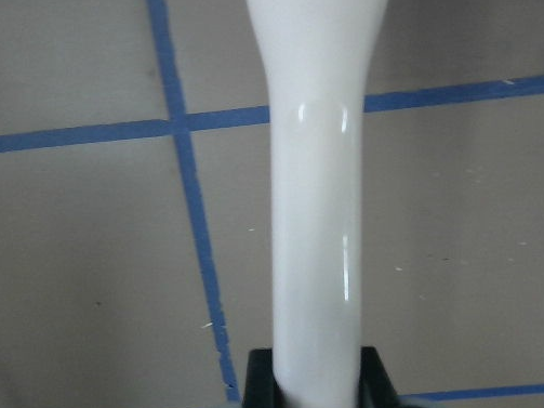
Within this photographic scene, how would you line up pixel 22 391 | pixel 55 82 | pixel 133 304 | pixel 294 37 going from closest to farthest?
pixel 294 37 → pixel 55 82 → pixel 133 304 → pixel 22 391

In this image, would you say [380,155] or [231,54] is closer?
[231,54]

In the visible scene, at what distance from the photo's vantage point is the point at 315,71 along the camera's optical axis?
0.375 ft

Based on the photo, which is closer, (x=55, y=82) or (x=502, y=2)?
(x=502, y=2)

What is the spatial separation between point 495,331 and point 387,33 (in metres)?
0.22

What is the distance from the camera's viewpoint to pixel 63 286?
329 mm

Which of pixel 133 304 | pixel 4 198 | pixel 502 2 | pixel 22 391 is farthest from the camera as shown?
pixel 22 391

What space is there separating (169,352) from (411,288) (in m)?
0.17

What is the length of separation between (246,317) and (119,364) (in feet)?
0.34

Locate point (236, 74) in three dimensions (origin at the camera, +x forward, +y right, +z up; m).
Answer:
(0.259, -0.018, 0.067)

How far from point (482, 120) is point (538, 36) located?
0.159ft

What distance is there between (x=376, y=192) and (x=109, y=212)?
159mm

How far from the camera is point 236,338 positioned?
13.84 inches

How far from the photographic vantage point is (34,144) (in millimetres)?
279

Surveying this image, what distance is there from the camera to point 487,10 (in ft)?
0.80

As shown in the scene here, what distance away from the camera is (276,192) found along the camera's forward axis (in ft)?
0.41

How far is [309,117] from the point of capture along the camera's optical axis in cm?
11.7

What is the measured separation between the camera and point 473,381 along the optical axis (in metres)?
0.37

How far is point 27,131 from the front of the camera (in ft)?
0.90

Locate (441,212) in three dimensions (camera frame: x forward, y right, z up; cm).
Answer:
(30.0, 10.2, -0.5)

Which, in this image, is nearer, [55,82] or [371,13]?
[371,13]

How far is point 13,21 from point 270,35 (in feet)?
0.62

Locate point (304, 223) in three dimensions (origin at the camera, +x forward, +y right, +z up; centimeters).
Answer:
(12.1, 0.8, -0.5)
